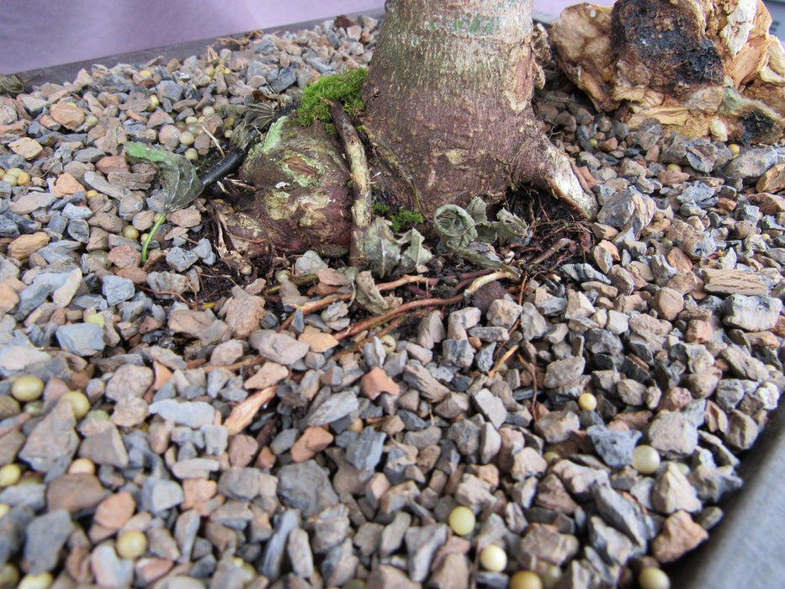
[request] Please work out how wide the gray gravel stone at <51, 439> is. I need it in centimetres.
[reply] 0.7 centimetres
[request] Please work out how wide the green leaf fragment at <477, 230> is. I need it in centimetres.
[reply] 1.3 centimetres
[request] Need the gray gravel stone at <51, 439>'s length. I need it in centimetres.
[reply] 1.1 centimetres
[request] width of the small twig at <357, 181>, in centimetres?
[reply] 0.4 centimetres
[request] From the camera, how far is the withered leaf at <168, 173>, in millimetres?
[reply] 160 millimetres
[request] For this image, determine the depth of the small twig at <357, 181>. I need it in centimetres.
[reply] 14.9 centimetres
